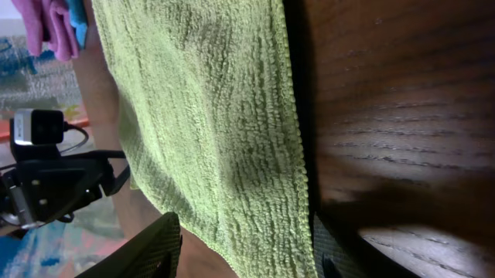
- How much should the claw move across and up or down to aim at the green cloth at [196, 51]?
[A] right 2.2 cm, then down 6.0 cm [B] left 2.2 cm, then up 6.0 cm [C] right 2.2 cm, then up 6.0 cm [D] left 2.2 cm, then down 6.0 cm
- B
- Estimate how much forward motion is left before the fingertips draw even with the green cloth at [196, 51].
[A] 4.7 cm [B] 8.0 cm [C] 13.9 cm [D] 2.7 cm
- A
